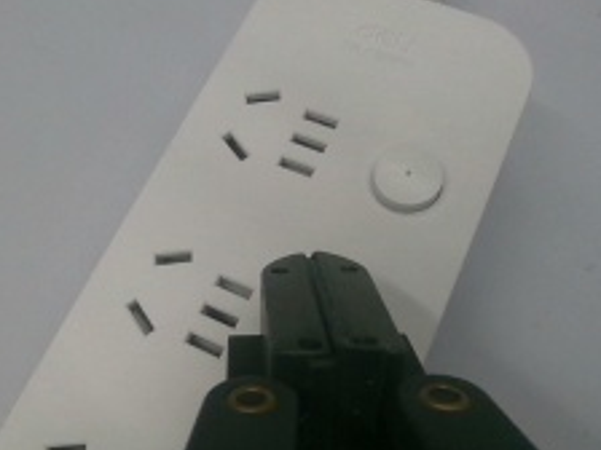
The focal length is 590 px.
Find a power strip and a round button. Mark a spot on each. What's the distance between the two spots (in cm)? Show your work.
Power strip: pixel (323, 68), depth ≈ 13.2 cm
Round button: pixel (406, 180), depth ≈ 11.8 cm
Gap across the image ≈ 3.1 cm
Depth gap = 13.2 − 11.8 = 1.4 cm
Straight-line distance = √(gap across the image² + depth gap²) = √(3.1² + 1.4²) = 3.4 cm
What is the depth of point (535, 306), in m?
0.14
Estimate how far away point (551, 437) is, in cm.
12.9
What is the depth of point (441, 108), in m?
0.12
